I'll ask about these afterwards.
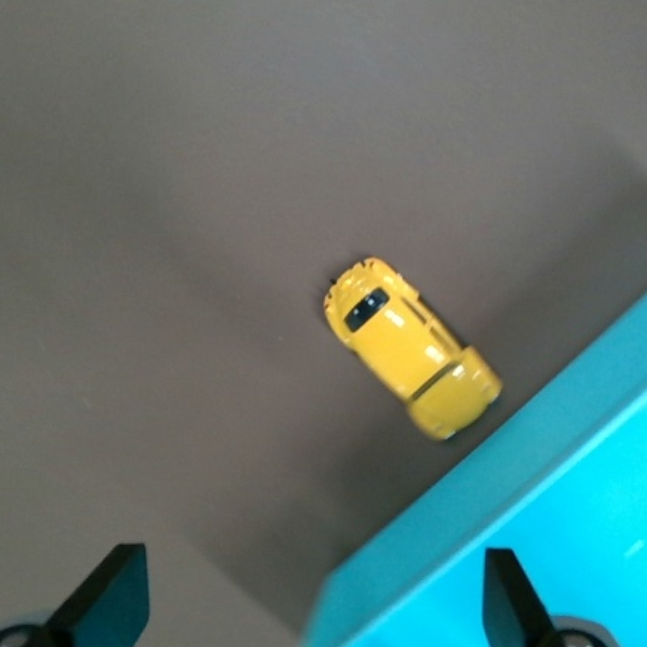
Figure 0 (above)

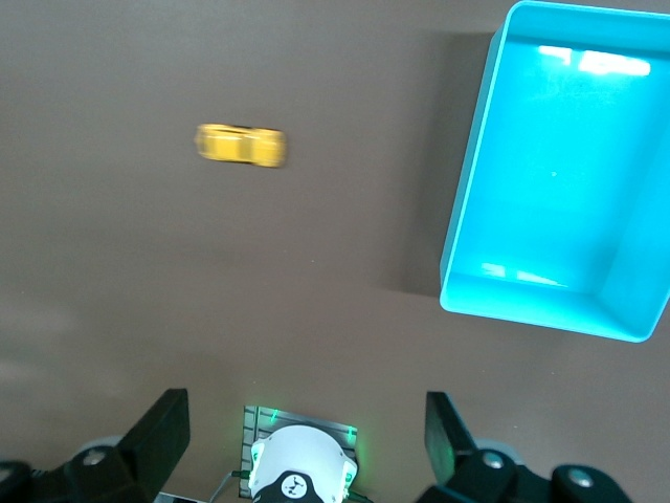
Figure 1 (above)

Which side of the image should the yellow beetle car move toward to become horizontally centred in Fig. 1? right
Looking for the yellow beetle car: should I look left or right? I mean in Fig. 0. right
